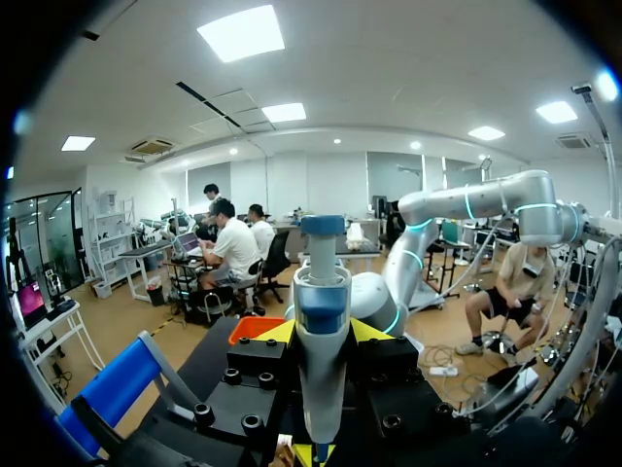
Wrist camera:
(1) Tell me the distance between pixel 212,232 and pixel 314,149. Give it in meters.
Solution: 3.22
(2) Estimate depth: pixel 419,146. Give it in meters.
Solution: 4.12
(3) Between pixel 314,149 and pixel 236,103, which is nearer the lens?
Solution: pixel 236,103
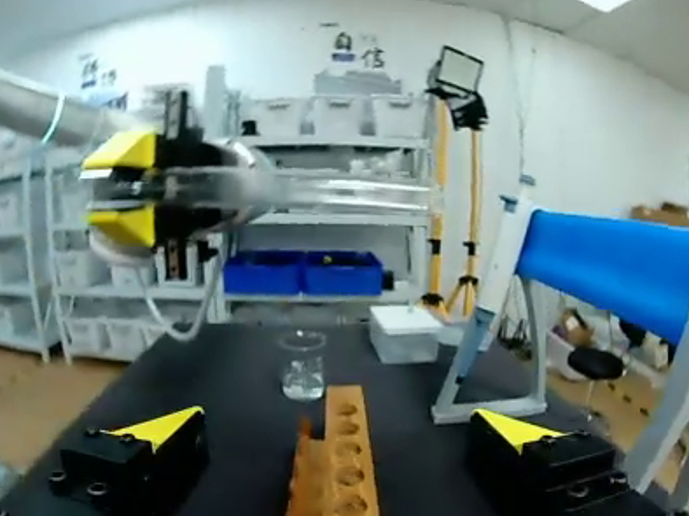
(4) Tell me the distance between pixel 541,216 and pixel 483,4. Give it in meters.
Solution: 2.79
(5) Estimate depth: pixel 121,273. Give it in meters.
Solution: 1.94
(6) Between pixel 93,483 and pixel 541,216, which is nearer the lens?
Solution: pixel 93,483
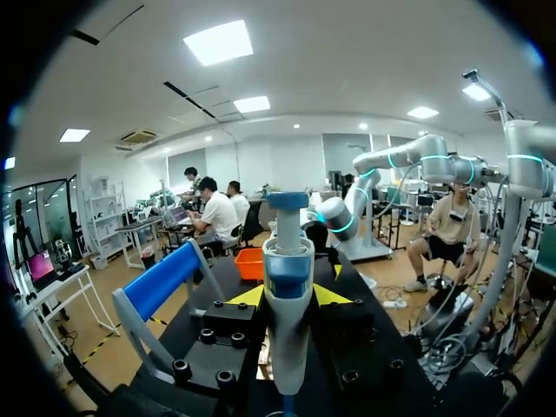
(7) Tell me the distance between pixel 231,65 and pixel 377,116. Give it in meters.
Solution: 3.52
(8) Estimate depth: pixel 387,248. Give it in meters.
Solution: 2.44
(9) Between pixel 231,65 and pixel 377,116, which is nearer the lens?
Solution: pixel 231,65
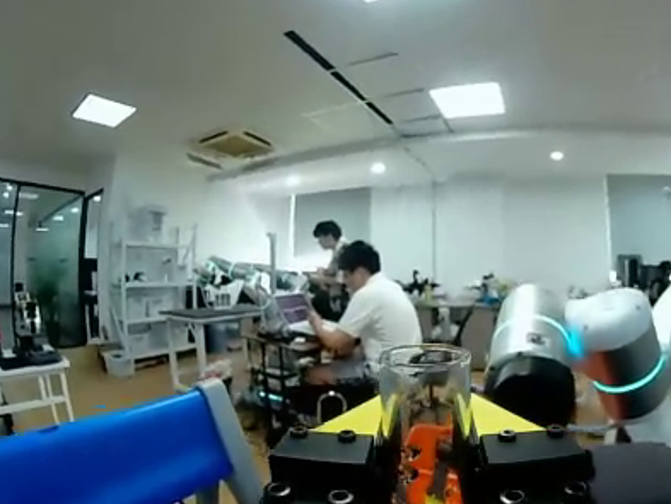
(10) Tell me the distance between pixel 577,108 and pixel 431,163. Give it in meters.
Solution: 2.14
(11) Estimate depth: pixel 577,108. Give it in meters.
Solution: 2.67
(12) Between pixel 227,151 and pixel 280,434, which is nearer the lens?
Solution: pixel 280,434
